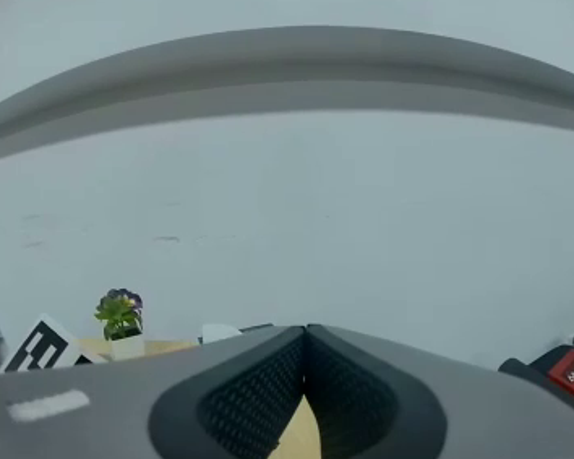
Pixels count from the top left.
<question>Estimate how far from the lens the point at 529,122 is.
a. 58.9 centimeters
b. 85.8 centimeters</question>
<answer>a. 58.9 centimeters</answer>
<question>Is the point at 138,90 nearer the camera than the point at 443,31 is?
a. No
b. Yes</question>
<answer>a. No</answer>
<question>What's the 3D distance the point at 443,31 to the point at 529,122?
a. 50.9 centimeters
b. 23.1 centimeters</question>
<answer>a. 50.9 centimeters</answer>
